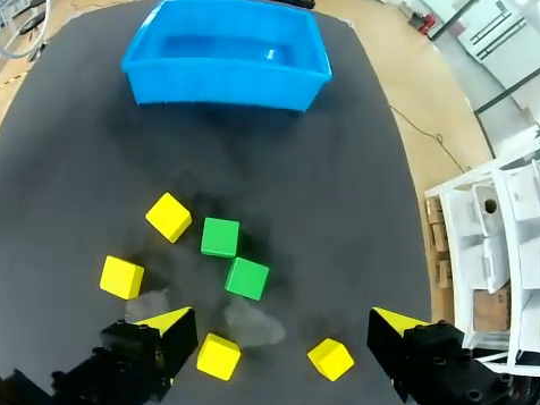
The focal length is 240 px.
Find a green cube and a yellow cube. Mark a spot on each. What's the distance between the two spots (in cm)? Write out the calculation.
Green cube: pixel (246, 276), depth ≈ 19.6 cm
Yellow cube: pixel (168, 216), depth ≈ 18.4 cm
Offset across the image ≈ 8.3 cm
Depth offset = 19.6 - 18.4 = 1.2 cm
Total distance = √(offset across the image² + depth offset²) = √(8.3² + 1.2²) = 8.4 cm
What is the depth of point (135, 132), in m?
0.214
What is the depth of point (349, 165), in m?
0.288
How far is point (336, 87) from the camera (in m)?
0.316
